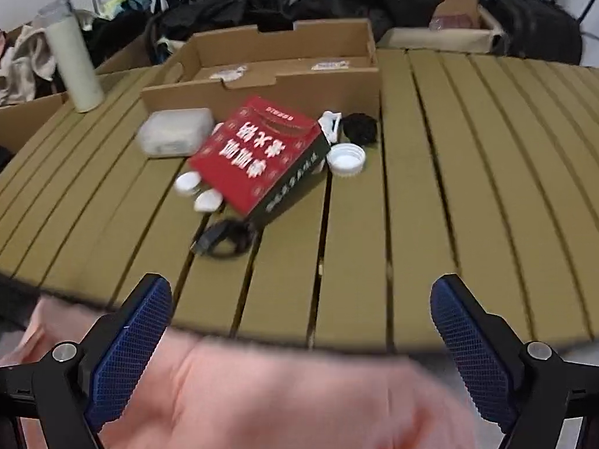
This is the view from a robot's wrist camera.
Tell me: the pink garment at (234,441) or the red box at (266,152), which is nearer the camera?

The pink garment.

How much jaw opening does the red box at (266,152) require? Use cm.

10.6 cm.

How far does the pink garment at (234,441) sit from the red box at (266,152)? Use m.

0.249 m.

